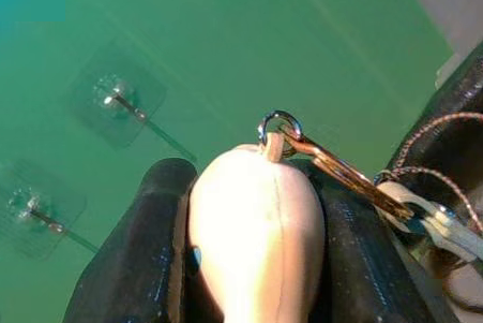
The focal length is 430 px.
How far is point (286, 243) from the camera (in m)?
0.064
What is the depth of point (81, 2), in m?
0.287
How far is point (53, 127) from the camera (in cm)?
28.8
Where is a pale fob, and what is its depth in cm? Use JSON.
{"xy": [256, 221], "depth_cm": 6.6}
